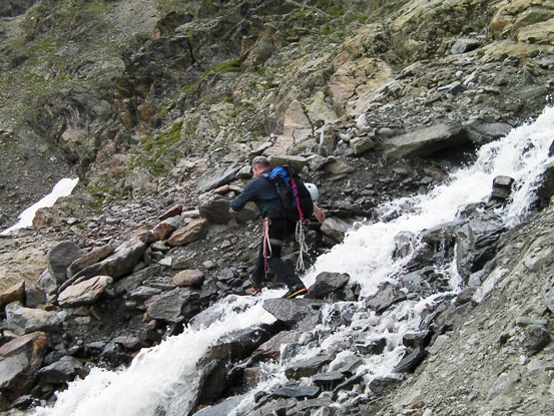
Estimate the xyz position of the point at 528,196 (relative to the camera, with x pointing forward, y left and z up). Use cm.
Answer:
(842, -439, 19)

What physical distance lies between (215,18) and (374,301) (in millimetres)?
32012

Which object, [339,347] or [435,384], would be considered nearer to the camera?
[435,384]

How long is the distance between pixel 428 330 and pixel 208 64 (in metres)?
30.5

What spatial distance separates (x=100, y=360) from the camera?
10542mm

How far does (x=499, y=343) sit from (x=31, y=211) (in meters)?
42.9

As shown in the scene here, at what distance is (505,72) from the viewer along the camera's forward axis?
14.0 m

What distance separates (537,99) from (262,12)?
2189cm

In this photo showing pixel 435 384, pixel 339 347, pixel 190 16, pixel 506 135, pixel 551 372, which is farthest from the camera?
pixel 190 16

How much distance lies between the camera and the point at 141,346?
416 inches

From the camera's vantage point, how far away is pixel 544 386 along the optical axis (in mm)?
3552

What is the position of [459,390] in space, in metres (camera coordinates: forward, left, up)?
(4.22, -1.60, -1.61)

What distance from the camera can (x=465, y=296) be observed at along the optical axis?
20.6 feet

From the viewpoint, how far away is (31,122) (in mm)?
50626

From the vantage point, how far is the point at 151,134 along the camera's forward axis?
29.7 meters

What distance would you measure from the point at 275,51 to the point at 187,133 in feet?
23.7

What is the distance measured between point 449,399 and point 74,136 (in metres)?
48.5

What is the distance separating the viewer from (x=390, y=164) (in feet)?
42.2

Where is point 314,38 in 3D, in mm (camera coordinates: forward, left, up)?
(26148, -1994, 9083)

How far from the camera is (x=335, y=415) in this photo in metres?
5.22

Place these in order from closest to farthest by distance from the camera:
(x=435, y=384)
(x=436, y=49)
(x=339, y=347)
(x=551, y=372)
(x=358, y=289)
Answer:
1. (x=551, y=372)
2. (x=435, y=384)
3. (x=339, y=347)
4. (x=358, y=289)
5. (x=436, y=49)

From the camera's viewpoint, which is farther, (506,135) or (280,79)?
(280,79)
